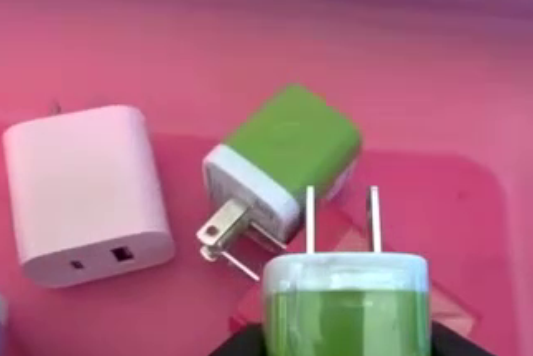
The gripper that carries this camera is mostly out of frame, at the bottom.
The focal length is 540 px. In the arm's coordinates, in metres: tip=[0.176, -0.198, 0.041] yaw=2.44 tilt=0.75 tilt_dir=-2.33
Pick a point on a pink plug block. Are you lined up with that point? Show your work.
Pink plug block: pixel (90, 189)
Going straight down, the gripper lands at: (349, 348)
Gap right in the image ≈ -0.067 m
Gap up in the image ≈ 0.050 m
Image right, in the arm's axes = (cos(yaw), sin(yaw)) = (cos(2.44), sin(2.44)) = (-0.764, 0.645)
Image up, in the arm's axes = (-sin(yaw), cos(yaw)) = (-0.645, -0.764)
Move = gap right · image right + gap up · image up = -0.067 · (-0.764, 0.645) + 0.050 · (-0.645, -0.764) = (0.019, -0.081) m
Target = tip + move = (0.176, -0.198) + (0.019, -0.081) = (0.195, -0.279) m
Length of the move = √(0.019² + (-0.081)²) = 0.083 m
Lined up (within 0.02 m)? 0.083 ≥ 0.02, so no
